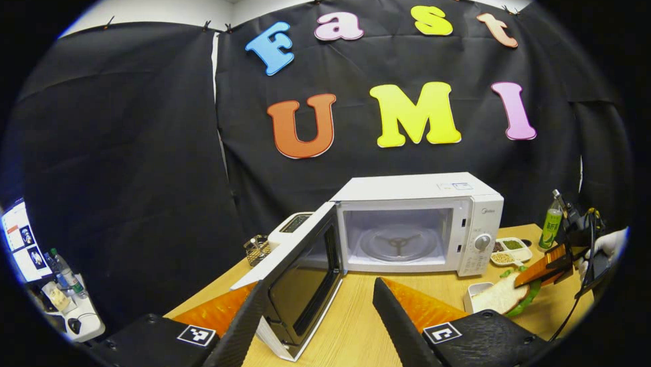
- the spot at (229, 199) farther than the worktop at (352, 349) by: 65 centimetres.
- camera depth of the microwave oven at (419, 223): 61 centimetres.
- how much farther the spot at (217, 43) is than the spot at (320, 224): 42 centimetres.
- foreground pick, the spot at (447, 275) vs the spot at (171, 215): The spot at (447, 275).
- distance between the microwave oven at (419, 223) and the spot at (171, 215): 93 centimetres.
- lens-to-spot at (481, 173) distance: 69 centimetres.
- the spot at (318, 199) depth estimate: 87 centimetres.
